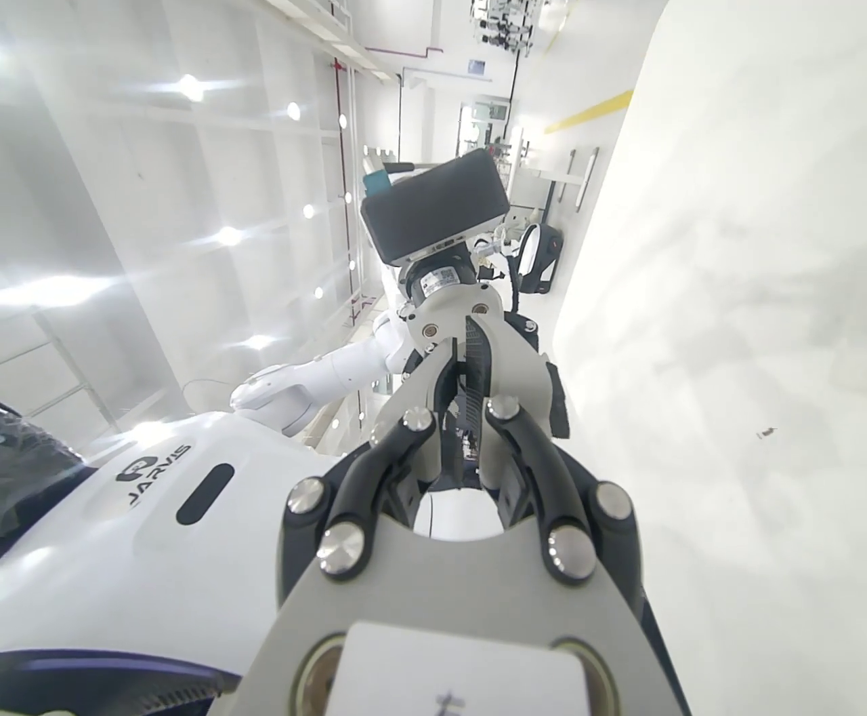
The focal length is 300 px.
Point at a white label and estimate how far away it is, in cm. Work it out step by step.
Pixel: (393, 670)
Edge pixels: (338, 668), (582, 668)
Span in the image = 582 - 338 = 244 px
True span ≈ 3.7 cm
Depth = focal length * true span / span in the image = 300 * 3.7 / 244 = 4.5 cm
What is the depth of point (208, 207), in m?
4.698
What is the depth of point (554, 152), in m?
3.697
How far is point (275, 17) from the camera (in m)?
5.042
